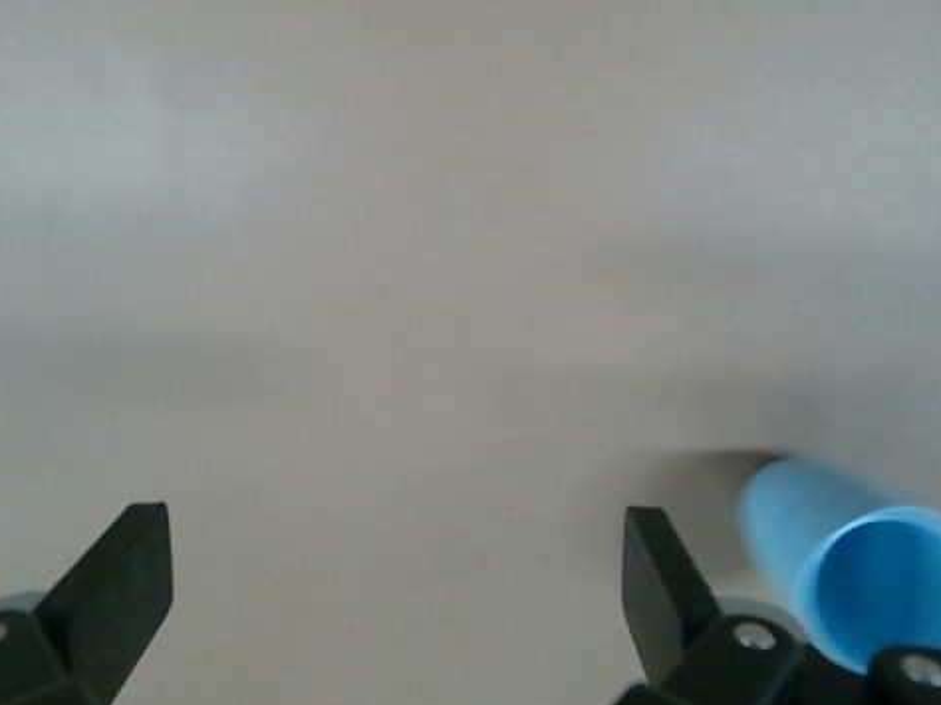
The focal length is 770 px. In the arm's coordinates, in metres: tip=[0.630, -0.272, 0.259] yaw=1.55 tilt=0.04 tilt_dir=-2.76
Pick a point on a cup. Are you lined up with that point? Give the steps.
Cup: at (876, 580)
Where the gripper would land: (435, 353)
Offset right in the picture ≈ 0.215 m
Offset up in the picture ≈ -0.110 m
Picture right, in the arm's axes = (cos(yaw), sin(yaw)) = (cos(1.55), sin(1.55)) = (0.021, 1.000)
Picture up, in the arm's axes = (-sin(yaw), cos(yaw)) = (-1.000, 0.021)
Move = offset right × picture right + offset up × picture up = 0.215 × (0.021, 1.000) + (-0.110) × (-1.000, 0.021) = (0.115, 0.213) m
Target = tip + move = (0.630, -0.272) + (0.115, 0.213) = (0.745, -0.059) m
Distance to move = √(0.115² + 0.213²) = 0.242 m
Lined up (within 0.02 m)? 0.242 ≥ 0.02, so no
